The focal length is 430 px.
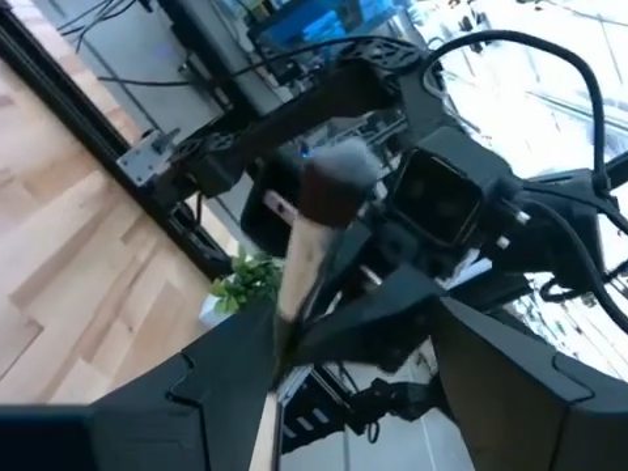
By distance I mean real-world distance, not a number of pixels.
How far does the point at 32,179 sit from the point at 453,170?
0.494 metres

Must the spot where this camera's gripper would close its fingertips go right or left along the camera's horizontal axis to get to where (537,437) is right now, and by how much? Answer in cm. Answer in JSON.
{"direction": "right", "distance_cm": 2.3}

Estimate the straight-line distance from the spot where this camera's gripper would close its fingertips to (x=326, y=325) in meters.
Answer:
0.065

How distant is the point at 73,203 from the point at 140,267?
0.117 meters

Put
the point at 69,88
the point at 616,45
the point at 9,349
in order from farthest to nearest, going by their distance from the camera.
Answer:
the point at 616,45, the point at 69,88, the point at 9,349

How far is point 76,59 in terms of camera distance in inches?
27.36

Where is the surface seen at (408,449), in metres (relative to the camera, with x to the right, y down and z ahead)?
(0.856, 1.929, 3.774)

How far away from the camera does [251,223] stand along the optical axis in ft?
0.893

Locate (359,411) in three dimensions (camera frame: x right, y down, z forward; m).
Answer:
(0.097, 0.377, 0.901)

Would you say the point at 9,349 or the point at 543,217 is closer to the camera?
the point at 543,217

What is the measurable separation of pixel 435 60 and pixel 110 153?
0.476m

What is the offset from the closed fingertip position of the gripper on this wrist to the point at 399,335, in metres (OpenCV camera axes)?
(0.031, 0.029, 0.096)

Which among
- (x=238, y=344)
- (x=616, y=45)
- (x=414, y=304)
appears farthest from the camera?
(x=616, y=45)

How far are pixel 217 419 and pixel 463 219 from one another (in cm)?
17.9

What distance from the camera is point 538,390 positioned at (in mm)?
63

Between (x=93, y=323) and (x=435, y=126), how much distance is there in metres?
0.409

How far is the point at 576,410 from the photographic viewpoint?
56 millimetres

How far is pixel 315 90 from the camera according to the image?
540 millimetres

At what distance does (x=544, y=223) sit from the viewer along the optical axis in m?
0.245

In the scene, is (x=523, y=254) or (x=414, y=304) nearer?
(x=414, y=304)

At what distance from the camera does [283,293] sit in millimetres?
135

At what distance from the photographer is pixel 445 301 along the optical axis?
10.2 cm

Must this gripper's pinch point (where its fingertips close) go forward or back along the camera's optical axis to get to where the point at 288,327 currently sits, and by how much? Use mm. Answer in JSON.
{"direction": "forward", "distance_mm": 37}

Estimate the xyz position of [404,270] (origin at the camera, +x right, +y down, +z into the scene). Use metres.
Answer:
(0.044, 0.017, 0.203)

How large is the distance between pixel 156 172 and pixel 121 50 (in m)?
2.581

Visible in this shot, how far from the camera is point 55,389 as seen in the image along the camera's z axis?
0.388 metres

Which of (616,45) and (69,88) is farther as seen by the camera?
(616,45)
